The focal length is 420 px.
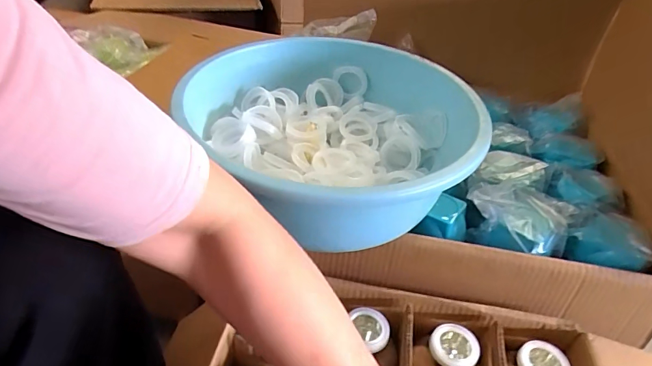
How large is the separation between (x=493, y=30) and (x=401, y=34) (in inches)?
7.09

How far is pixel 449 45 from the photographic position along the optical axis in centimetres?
87.8

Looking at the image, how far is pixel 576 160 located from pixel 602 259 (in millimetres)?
202

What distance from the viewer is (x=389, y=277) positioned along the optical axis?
0.55 metres

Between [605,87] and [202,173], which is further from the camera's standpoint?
[605,87]

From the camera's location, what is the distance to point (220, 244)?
0.28m

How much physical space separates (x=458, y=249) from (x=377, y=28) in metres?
0.52

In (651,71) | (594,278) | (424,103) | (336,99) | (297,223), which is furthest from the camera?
(651,71)

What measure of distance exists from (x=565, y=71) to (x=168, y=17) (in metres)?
0.93

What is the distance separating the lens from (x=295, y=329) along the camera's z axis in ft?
0.93

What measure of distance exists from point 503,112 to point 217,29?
714mm

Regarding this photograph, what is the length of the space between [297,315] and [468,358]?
0.28 m

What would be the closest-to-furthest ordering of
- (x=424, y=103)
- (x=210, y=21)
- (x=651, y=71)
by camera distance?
(x=424, y=103), (x=651, y=71), (x=210, y=21)

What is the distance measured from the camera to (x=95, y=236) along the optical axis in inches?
9.51

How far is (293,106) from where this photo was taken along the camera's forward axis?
589 mm

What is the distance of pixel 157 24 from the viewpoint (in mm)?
1060

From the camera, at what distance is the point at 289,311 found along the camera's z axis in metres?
0.28

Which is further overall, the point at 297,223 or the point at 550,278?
the point at 550,278

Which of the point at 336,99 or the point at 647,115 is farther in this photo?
the point at 647,115

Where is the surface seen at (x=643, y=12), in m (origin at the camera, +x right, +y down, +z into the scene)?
(0.585, -0.316, 0.781)

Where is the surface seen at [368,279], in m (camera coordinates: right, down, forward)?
(0.056, 0.128, 0.557)

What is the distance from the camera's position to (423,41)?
873 millimetres

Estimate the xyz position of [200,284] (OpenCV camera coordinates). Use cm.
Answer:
(-9.1, 7.4, 30.2)
